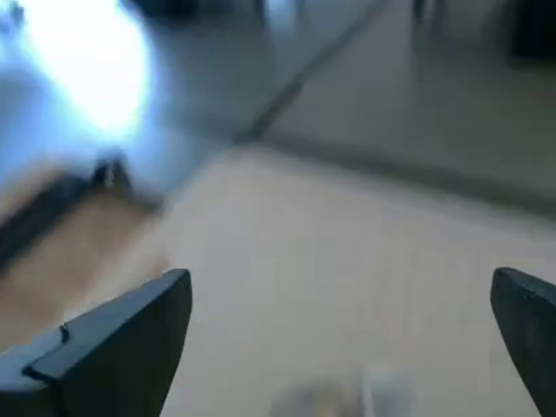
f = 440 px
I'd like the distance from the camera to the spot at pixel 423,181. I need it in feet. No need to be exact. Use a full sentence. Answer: The spot at pixel 423,181 has a depth from the camera of 7 feet.
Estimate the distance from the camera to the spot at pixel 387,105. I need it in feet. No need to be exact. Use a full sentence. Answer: From the viewpoint of this photo, the spot at pixel 387,105 is 8 feet away.
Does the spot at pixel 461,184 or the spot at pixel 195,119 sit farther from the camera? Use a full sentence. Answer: Between the spot at pixel 461,184 and the spot at pixel 195,119, the object deeper in the scene is the spot at pixel 195,119.
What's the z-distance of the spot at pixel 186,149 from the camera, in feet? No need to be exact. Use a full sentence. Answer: From where the picture was taken, the spot at pixel 186,149 is about 8 feet away.
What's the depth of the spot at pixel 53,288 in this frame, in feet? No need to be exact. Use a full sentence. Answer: The spot at pixel 53,288 lies at roughly 2 feet from the camera.
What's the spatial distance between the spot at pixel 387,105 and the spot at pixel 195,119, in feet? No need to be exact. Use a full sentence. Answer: The estimated distance from the spot at pixel 195,119 to the spot at pixel 387,105 is 4 feet.
